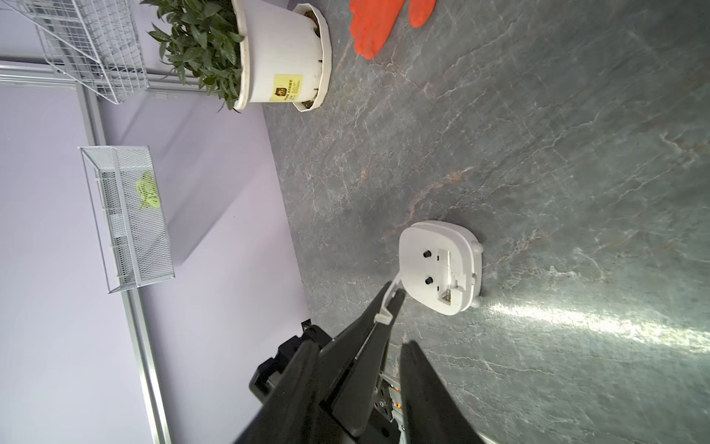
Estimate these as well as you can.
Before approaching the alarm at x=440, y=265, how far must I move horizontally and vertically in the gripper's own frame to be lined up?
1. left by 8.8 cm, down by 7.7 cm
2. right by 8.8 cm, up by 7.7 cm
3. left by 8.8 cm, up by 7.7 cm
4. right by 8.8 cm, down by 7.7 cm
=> 4
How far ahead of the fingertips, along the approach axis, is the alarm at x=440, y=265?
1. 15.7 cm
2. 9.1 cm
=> 1
